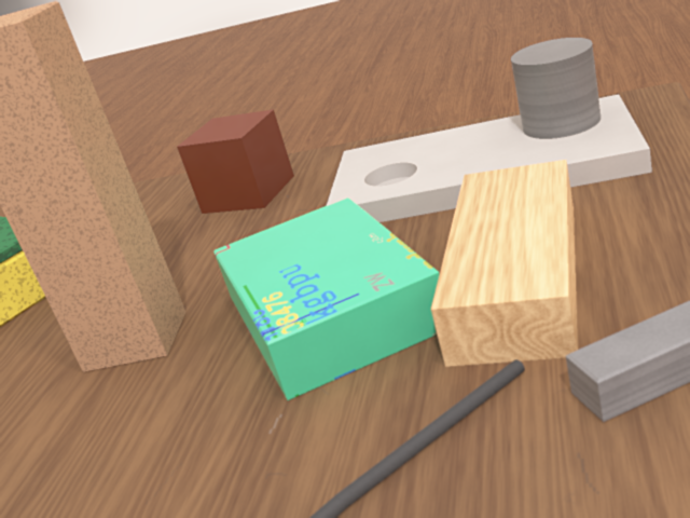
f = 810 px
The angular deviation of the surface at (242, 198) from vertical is 0°.
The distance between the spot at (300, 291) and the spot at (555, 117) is 6.6 inches.
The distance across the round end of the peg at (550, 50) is 1.5 inches.
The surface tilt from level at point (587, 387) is 90°.
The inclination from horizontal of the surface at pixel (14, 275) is 90°.
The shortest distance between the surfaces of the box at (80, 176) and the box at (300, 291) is 0.8 inches.
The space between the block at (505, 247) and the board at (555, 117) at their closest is 0.7 inches.
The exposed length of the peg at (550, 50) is 1.5 inches.
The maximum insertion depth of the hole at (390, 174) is 0.3 inches.
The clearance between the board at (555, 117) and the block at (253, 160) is 1.4 inches.
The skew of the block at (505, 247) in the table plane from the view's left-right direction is 77°.
